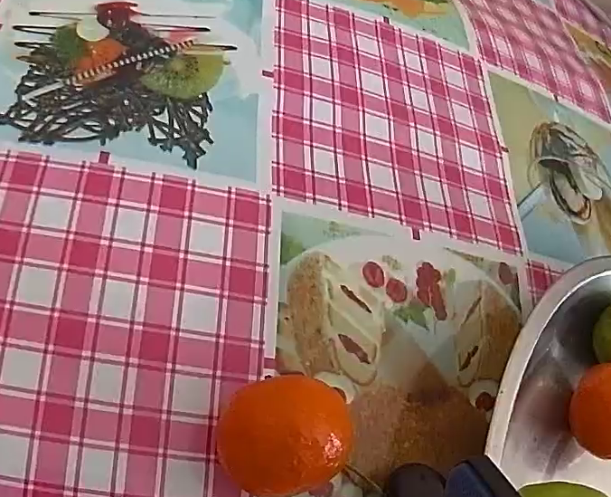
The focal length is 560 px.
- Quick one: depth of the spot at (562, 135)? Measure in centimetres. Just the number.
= 30.9
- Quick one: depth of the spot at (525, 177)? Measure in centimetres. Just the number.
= 27.5
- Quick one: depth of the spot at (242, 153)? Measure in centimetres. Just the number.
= 21.0
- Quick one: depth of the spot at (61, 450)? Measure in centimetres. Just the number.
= 14.0
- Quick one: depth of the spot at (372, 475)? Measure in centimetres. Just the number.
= 17.4
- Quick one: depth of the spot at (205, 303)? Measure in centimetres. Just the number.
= 17.7
